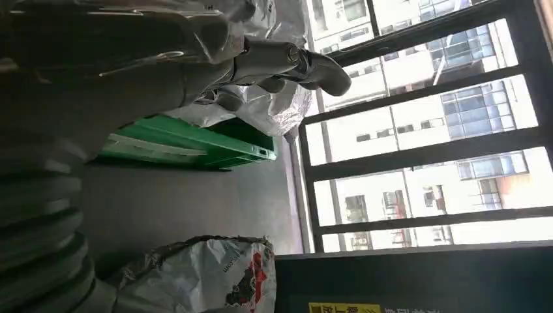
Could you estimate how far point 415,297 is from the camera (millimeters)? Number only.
336
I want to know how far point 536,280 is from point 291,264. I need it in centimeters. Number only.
27.8
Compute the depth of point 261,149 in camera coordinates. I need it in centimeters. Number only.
42.8
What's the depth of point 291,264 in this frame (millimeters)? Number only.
405
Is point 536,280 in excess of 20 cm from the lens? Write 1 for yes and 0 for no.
1
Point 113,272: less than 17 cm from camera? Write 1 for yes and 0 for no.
0
